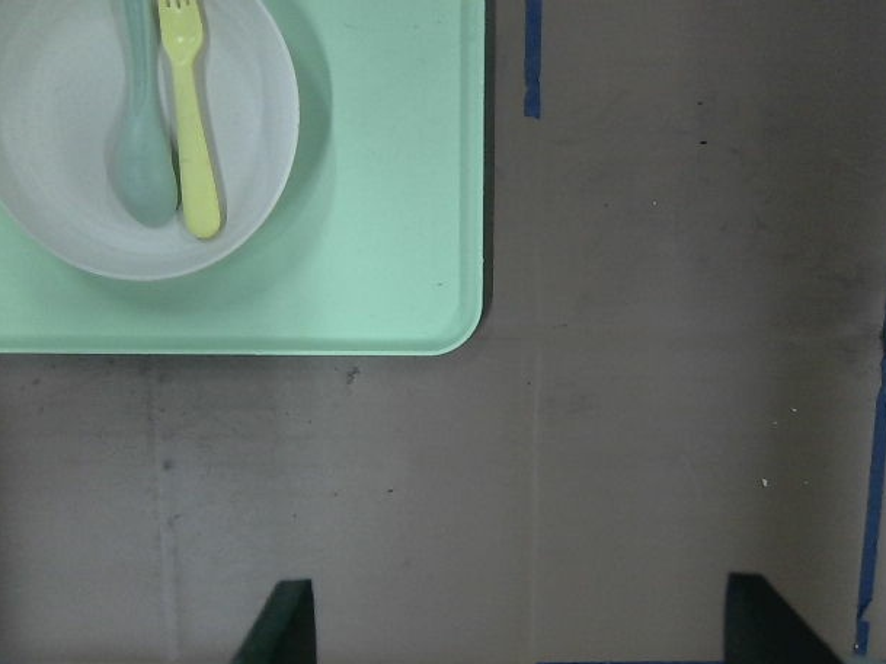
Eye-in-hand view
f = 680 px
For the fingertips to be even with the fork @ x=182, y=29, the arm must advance 26 centimeters.
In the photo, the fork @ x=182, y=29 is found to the left of the gripper.
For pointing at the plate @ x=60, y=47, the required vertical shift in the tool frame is up.
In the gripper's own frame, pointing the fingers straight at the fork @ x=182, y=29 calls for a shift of 18 centimeters to the left and 22 centimeters up.
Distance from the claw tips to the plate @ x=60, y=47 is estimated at 43 centimeters.
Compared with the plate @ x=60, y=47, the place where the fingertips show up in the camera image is lower.
